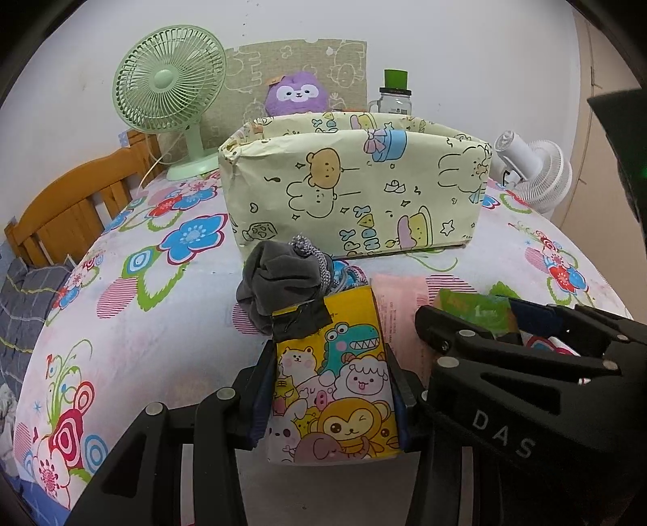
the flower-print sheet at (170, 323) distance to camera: 154 mm
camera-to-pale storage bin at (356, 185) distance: 145 mm
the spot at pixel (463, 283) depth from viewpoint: 172 mm
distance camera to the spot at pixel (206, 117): 469 mm
